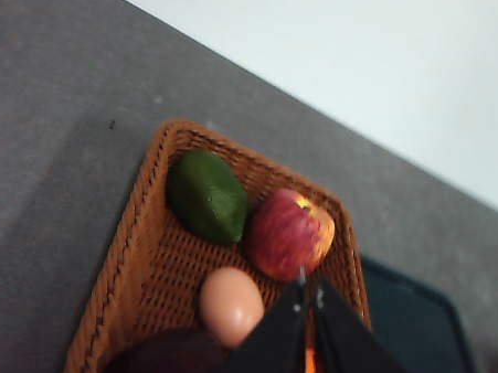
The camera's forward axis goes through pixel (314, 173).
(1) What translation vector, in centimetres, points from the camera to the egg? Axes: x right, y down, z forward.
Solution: -5.7, 8.4, 34.2
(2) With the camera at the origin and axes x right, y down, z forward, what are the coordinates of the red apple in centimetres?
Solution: -2.0, 4.9, 39.5
